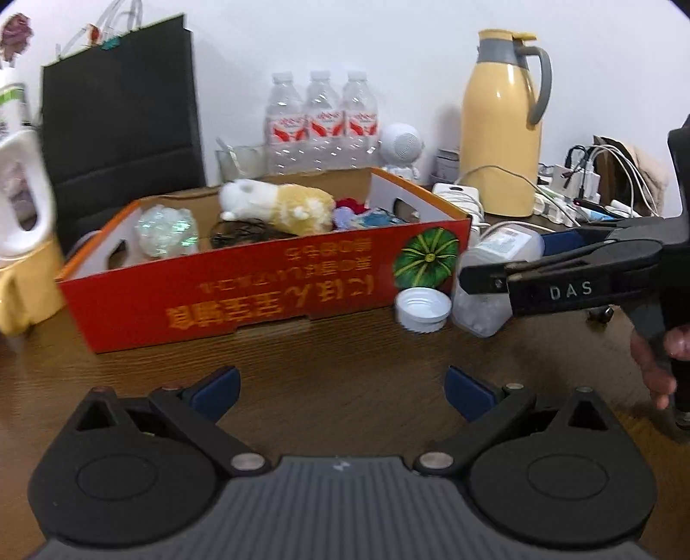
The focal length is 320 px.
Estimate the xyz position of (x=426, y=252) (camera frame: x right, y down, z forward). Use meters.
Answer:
(0.062, -0.028, 0.237)

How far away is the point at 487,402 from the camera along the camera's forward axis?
0.094 meters

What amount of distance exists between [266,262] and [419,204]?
0.180 m

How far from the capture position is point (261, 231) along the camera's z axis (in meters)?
0.371

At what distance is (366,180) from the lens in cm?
42.4

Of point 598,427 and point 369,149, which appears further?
point 369,149

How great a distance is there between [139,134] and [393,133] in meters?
0.403

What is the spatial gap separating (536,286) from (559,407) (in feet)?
0.249

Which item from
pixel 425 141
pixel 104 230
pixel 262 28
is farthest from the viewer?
pixel 425 141

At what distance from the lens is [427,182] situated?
63.5 cm

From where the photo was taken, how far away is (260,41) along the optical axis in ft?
1.319

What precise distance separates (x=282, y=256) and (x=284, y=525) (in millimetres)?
176

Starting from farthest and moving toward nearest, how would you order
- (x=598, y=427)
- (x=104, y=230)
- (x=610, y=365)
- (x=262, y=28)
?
1. (x=262, y=28)
2. (x=104, y=230)
3. (x=610, y=365)
4. (x=598, y=427)

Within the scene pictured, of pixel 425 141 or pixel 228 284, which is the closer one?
pixel 228 284

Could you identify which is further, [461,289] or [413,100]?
[413,100]

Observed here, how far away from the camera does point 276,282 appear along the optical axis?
0.214m

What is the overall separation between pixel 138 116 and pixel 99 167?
0.092 metres

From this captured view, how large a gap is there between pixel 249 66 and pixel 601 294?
0.554 meters

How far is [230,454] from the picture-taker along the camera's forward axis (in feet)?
0.200

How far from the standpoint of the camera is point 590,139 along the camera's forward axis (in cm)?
67.3

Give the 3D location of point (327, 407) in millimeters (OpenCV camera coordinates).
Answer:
(-9, 67, 174)

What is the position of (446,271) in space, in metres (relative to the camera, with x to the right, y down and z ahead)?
(0.084, -0.014, 0.253)

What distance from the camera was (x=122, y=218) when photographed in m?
0.296
